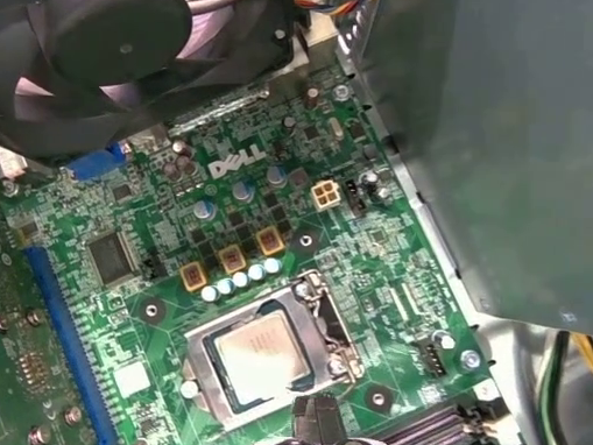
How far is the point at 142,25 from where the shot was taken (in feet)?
0.366

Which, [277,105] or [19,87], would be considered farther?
[277,105]

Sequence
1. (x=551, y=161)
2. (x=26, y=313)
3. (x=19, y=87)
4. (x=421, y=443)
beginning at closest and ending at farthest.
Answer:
(x=551, y=161)
(x=19, y=87)
(x=26, y=313)
(x=421, y=443)

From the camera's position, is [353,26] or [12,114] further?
[353,26]

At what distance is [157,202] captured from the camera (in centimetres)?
21.1

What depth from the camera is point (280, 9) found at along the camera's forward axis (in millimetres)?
138

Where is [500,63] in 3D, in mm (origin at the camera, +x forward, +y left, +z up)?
(118, -52, 41)

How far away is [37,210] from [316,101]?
13.9cm

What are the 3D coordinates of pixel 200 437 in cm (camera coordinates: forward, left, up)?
(19.9, 4.2, -9.4)

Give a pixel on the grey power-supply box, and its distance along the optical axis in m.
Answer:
[519, 114], 0.120 m

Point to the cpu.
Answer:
[259,354]

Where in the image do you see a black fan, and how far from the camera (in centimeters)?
(111, 20), 10.5 centimeters

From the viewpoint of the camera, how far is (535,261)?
14.5 centimetres

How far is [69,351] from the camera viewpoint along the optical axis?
192mm

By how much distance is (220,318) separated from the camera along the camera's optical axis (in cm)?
20.1

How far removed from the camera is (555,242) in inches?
5.12

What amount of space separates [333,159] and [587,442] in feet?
0.565

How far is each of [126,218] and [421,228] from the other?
13.5 centimetres

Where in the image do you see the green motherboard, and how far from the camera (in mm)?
[146,299], 206 mm

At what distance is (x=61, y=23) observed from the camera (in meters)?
0.102

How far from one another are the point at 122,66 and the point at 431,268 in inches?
5.96
